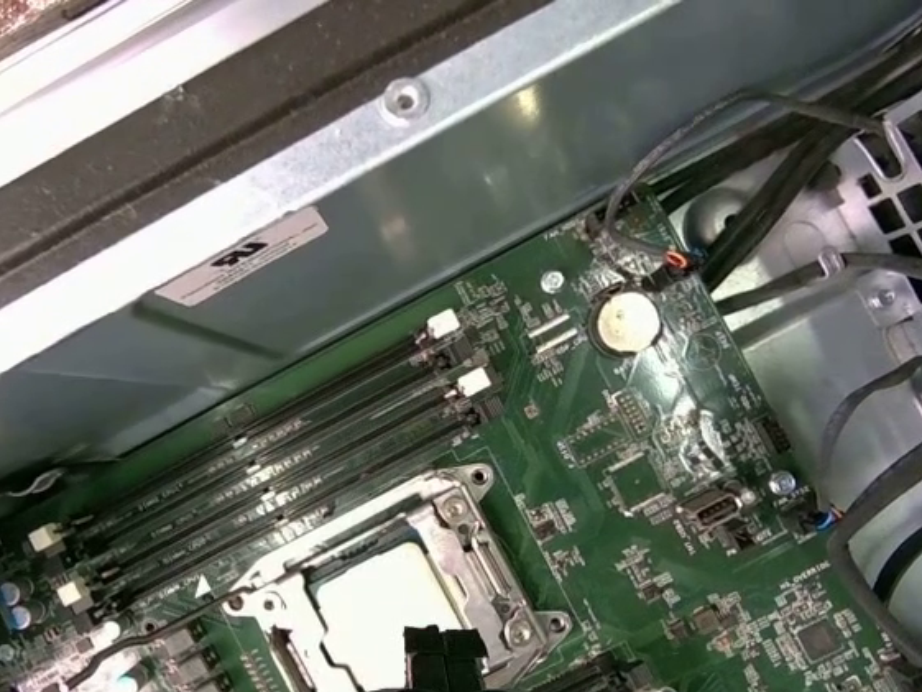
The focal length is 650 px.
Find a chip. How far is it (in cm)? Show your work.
Pixel: (819, 640)
Opposite edges: (802, 649), (837, 631)
Size in the image = √((837 − 802)² + (649 − 631)²) = 39 px
True size ≈ 1.3 cm
Depth = focal length × true size ÷ size in the image = 650 × 1.3 ÷ 39 = 21.7 cm
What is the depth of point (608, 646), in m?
0.217
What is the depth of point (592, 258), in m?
0.218
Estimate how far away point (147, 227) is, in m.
0.074
